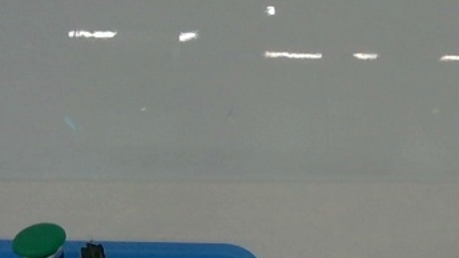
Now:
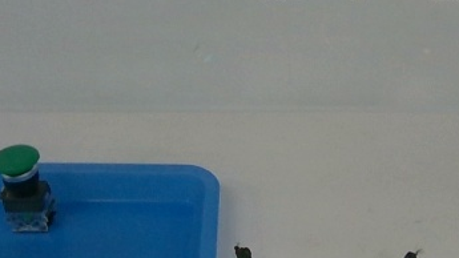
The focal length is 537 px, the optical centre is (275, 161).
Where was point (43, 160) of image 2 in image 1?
[67, 239]
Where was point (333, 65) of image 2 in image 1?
[372, 133]
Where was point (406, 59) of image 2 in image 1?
[450, 126]
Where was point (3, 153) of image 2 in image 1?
[25, 233]
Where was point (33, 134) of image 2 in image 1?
[52, 207]
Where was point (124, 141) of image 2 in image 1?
[152, 215]
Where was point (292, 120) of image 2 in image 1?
[330, 191]
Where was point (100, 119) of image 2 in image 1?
[125, 189]
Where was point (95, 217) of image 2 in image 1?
out of view
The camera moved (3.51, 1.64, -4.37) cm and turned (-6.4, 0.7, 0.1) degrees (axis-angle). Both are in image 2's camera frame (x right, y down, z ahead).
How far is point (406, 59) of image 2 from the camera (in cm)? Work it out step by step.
In image 1: (450, 126)
Lens distortion: small
With the camera's turn undone = (450, 126) rotated by (6.4, -0.7, -0.1) degrees = (445, 65)
Shift in x = 445 - 406 = 39 px
Pixels from centre = 445 - 275 = 170 px
Depth = (focal length · move right - pixels from centre · move ahead) / shift = (537 · 3.51 - 170 · (-4.37)) / 39 = (1884.87 - (-742.9)) / 39 = 2627.77 / 39 = 67.4 cm
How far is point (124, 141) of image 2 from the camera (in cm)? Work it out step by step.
In image 1: (152, 215)
Lens distortion: small
With the camera's turn undone = (152, 215) rotated by (6.4, -0.7, -0.1) degrees = (146, 155)
Shift in x = 146 - 124 = 22 px
Pixels from centre = 146 - 275 = -129 px
Depth = (focal length · move right - pixels from centre · move ahead) / shift = (537 · 3.51 - (-129) · (-4.37)) / 22 = (1884.87 - 563.73) / 22 = 1321.14 / 22 = 60.1 cm
